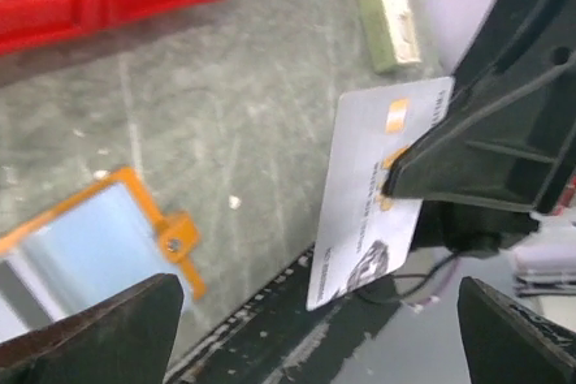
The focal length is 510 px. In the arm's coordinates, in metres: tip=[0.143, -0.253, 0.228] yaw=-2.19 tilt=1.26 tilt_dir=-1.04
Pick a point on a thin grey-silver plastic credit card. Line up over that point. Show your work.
Thin grey-silver plastic credit card: pixel (372, 202)
Where the gripper would land: (46, 301)
Gap right in the picture ≈ 0.028 m
Gap up in the picture ≈ 0.033 m
Picture right, in the arm's axes = (cos(yaw), sin(yaw)) = (cos(-2.19), sin(-2.19)) = (-0.580, -0.814)
Picture up, in the arm's axes = (-sin(yaw), cos(yaw)) = (0.814, -0.580)
Move = gap right × picture right + gap up × picture up = 0.028 × (-0.580, -0.814) + 0.033 × (0.814, -0.580) = (0.011, -0.042) m
New position = tip + move = (0.143, -0.253) + (0.011, -0.042) = (0.154, -0.295) m
Distance to move = √(0.011² + (-0.042)²) = 0.043 m
Already lined up (within 0.02 m)? 0.043 ≥ 0.02, so no
